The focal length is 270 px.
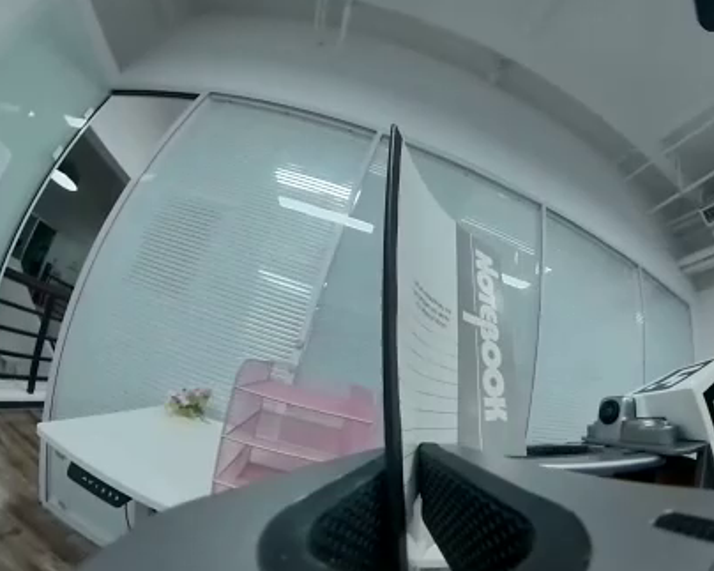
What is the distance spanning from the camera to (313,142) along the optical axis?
134.3 centimetres

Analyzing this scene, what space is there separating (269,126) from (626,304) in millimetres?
2523

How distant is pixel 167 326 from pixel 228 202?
1.953ft

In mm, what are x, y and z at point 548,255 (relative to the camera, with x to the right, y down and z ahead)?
(1090, -192, 1287)

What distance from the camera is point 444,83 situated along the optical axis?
1.63m

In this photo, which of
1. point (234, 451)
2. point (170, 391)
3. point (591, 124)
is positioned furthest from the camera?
point (591, 124)

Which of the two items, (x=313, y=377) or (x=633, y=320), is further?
(x=633, y=320)

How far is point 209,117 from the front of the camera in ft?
4.40

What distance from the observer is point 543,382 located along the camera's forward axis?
1.06 m

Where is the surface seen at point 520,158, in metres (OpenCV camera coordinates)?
(1.058, -0.884, 1.494)

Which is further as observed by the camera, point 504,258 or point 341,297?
point 504,258

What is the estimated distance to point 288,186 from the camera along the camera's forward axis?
4.082 ft

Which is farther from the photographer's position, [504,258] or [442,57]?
[442,57]

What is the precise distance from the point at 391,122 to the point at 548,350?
5.066 ft

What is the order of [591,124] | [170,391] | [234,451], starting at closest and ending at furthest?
[234,451] < [170,391] < [591,124]

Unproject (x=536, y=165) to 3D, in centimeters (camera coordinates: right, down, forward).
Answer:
(119.3, -86.1, 149.9)

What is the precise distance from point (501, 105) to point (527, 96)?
33.2 cm

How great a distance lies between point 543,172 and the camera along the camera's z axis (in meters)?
1.49

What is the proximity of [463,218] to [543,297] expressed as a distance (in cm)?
61.0

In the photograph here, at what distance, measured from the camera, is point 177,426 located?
0.78 m

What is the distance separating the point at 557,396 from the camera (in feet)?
3.43

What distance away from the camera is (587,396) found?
3.462 feet

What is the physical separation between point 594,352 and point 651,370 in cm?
72.1
